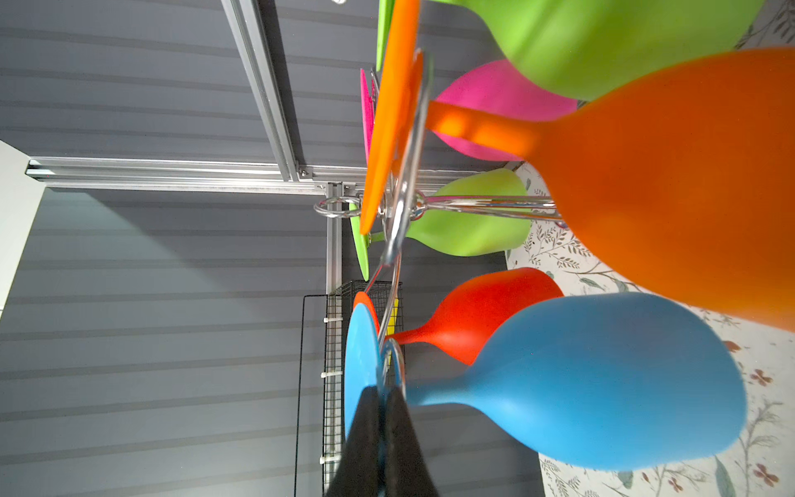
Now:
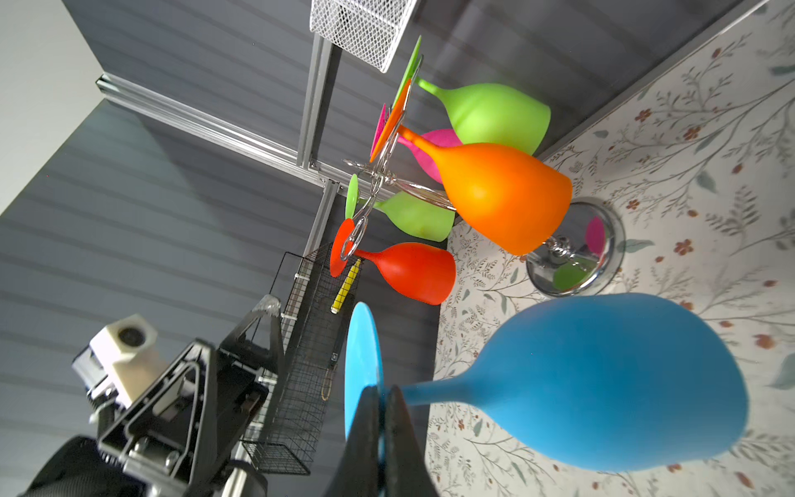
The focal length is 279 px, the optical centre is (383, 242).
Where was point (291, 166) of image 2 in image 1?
[278, 184]
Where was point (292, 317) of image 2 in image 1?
[336, 372]
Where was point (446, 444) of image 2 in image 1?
[573, 482]
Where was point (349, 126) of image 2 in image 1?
[328, 110]
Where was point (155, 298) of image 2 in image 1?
[177, 402]
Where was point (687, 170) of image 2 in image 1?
out of view
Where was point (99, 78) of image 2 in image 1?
[28, 167]
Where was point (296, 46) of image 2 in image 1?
[207, 23]
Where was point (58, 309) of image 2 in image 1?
[79, 452]
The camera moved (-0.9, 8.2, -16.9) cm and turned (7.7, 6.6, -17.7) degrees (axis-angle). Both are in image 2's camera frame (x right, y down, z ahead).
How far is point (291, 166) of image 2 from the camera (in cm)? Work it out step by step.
In image 1: (278, 184)
Lens distortion: small
Without the rotation = (278, 184) rotated by (-7.7, -6.6, 17.7) degrees = (261, 185)
Shift in x = 261 - 291 = -30 px
Pixels from centre = 261 - 383 = -122 px
Depth = (focal length × move right - pixels from centre × move ahead) / shift = (279 × (-0.9) - (-122) × (-16.9)) / (-30) = (-251.1 - 2061.8) / (-30) = -2312.9 / (-30) = 77.1 cm
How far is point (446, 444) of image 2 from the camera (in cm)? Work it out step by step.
In image 1: (573, 482)
Lens distortion: small, but non-square pixels can throw off triangulation
Depth by eye ≈ 55.8 cm
